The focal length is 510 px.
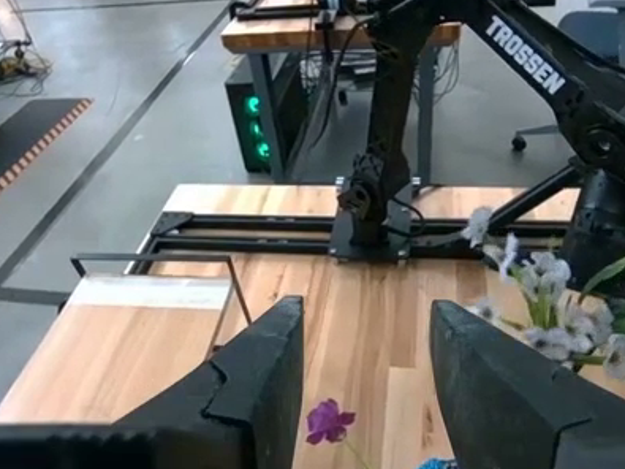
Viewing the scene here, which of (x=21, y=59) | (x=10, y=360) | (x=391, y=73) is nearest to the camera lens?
(x=391, y=73)

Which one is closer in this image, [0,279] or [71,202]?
[0,279]

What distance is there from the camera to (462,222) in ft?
2.734

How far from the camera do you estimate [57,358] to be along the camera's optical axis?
55.2cm

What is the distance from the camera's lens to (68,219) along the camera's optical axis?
8.020 feet

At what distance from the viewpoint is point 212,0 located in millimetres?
4662

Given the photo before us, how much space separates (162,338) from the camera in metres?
0.554

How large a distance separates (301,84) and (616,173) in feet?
6.756

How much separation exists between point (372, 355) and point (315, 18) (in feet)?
4.693

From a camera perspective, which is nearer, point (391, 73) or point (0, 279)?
point (391, 73)

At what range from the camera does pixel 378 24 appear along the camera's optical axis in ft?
1.839

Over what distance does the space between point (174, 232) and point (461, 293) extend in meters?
0.490

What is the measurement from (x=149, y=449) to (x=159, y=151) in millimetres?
2927

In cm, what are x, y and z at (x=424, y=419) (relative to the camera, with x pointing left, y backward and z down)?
(-13.4, -60.2, 21.9)

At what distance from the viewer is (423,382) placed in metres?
0.639

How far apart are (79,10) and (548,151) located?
14.648ft

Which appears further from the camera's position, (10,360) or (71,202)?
(71,202)

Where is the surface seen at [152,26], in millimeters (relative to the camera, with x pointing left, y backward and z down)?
(1336, -4327, -1746)

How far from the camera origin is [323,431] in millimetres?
354

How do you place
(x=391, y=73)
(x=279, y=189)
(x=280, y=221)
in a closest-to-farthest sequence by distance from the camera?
(x=391, y=73)
(x=280, y=221)
(x=279, y=189)

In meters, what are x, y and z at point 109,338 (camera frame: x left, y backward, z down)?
(0.220, -0.563, 0.113)

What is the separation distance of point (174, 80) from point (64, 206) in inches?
52.60

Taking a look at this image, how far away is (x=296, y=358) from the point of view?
0.302ft
